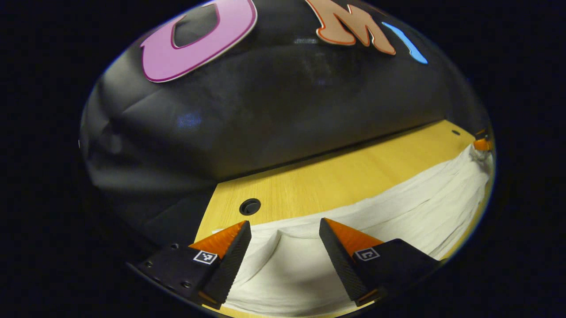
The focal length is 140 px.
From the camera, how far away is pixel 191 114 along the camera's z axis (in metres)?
0.225

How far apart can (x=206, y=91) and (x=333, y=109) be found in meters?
0.257

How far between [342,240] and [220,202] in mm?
305

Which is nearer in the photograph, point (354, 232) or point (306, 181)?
point (354, 232)

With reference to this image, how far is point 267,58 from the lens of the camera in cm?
18.3

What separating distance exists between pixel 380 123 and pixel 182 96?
0.464 m

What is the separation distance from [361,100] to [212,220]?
0.461m

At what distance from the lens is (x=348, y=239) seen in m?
0.093

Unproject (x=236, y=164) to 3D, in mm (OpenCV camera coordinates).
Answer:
(-111, 8, 327)

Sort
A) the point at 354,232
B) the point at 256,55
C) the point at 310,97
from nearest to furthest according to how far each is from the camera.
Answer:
the point at 354,232 → the point at 256,55 → the point at 310,97

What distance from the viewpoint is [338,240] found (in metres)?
0.094

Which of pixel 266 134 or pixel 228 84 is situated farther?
pixel 266 134

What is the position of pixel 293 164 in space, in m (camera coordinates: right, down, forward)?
(0.028, 0.009, 0.361)

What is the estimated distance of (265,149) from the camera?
31.0 cm

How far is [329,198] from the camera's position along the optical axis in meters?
0.245

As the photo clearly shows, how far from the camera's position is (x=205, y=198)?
372 millimetres

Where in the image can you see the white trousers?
(398, 221)

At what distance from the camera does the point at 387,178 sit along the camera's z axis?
0.233 metres
